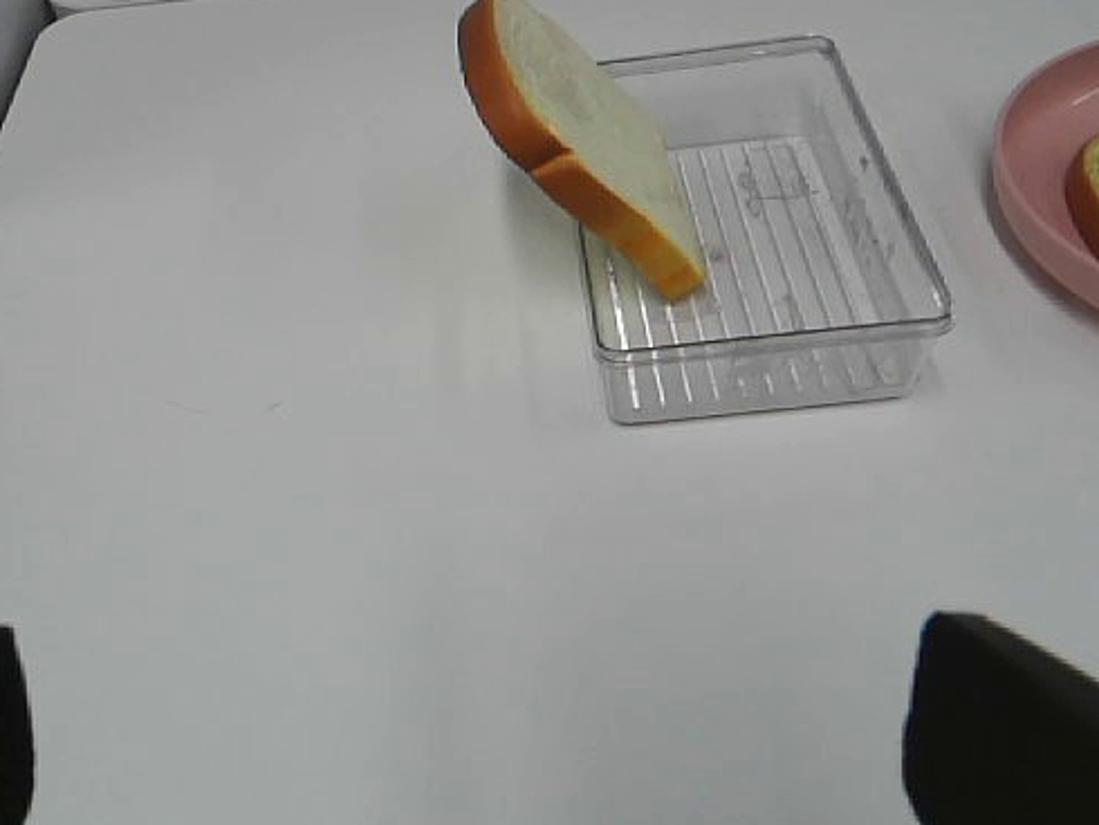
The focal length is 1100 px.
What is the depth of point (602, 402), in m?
0.459
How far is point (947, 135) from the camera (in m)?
0.544
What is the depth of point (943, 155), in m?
0.535
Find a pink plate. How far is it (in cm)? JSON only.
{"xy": [1077, 95], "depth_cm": 53.1}
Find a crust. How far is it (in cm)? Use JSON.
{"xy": [532, 146], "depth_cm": 42.3}
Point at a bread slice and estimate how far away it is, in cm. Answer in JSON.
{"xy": [552, 108], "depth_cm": 43.3}
